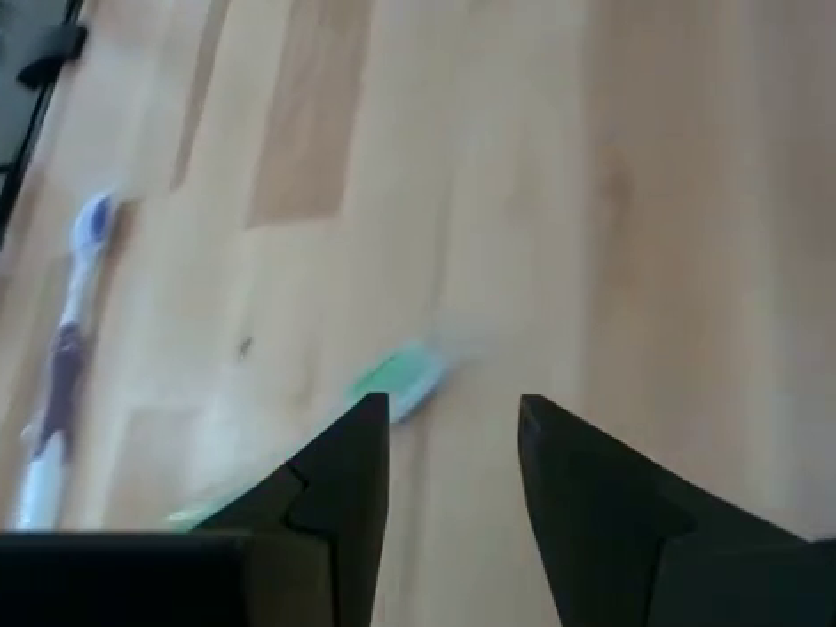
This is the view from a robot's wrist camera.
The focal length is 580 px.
sideways offset the toothbrush at (47,469) vs gripper -> 0.153 m to the left
Side of the purple handle with respect to the end effector: left or right? -> left
Hand frame: the toothbrush at (47,469)'s up/down offset from the tool axis? -> 0.082 m down
